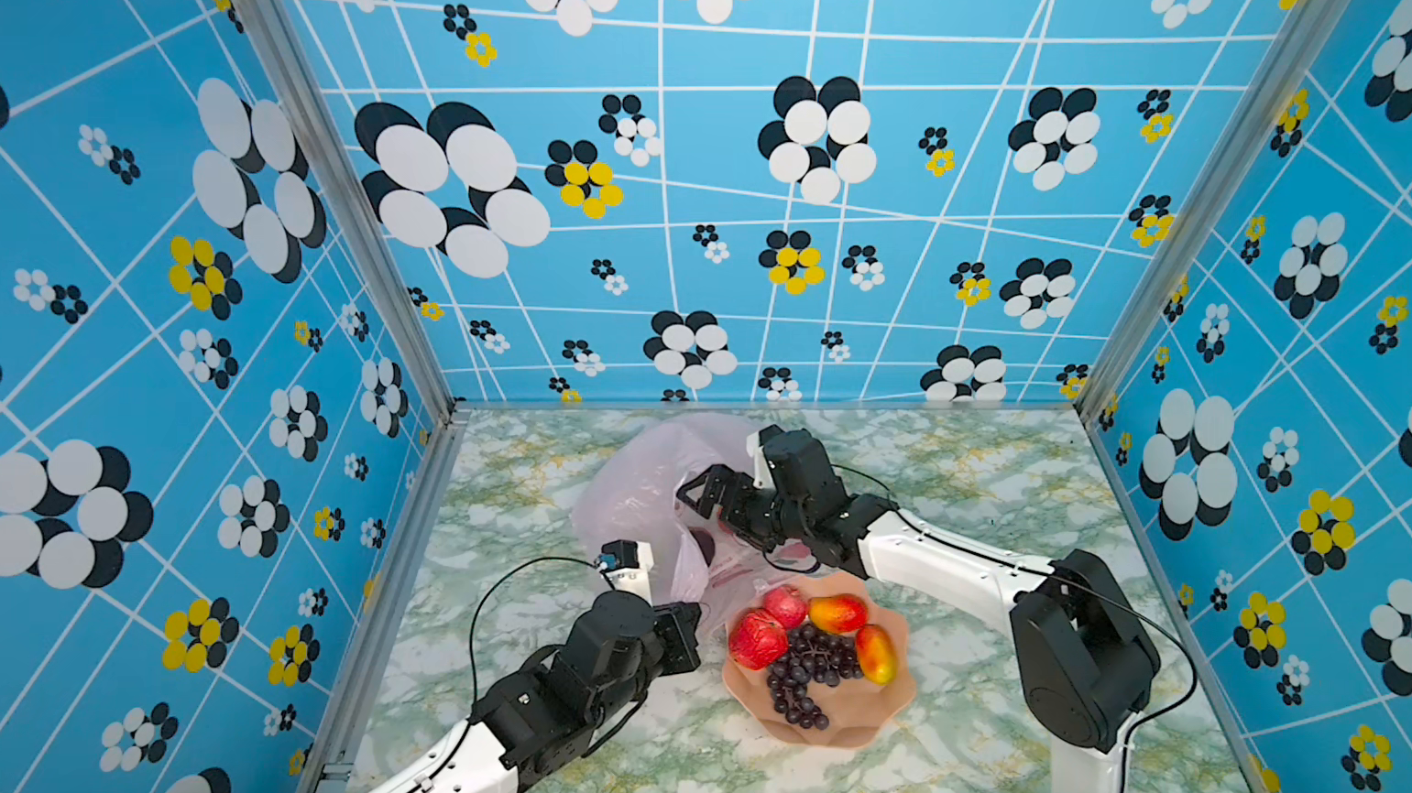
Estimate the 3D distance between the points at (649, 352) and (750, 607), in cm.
50.6
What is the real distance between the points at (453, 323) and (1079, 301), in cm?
103.3
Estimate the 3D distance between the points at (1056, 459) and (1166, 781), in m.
0.517
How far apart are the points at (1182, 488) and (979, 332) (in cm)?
38.5
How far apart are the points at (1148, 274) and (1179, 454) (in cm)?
28.2
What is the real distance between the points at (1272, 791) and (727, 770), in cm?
68.8
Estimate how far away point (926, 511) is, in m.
1.085
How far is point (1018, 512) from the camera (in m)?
1.082
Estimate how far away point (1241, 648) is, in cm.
90.7
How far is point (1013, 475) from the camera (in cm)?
112.9
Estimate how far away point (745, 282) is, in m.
1.083
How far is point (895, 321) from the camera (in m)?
1.139
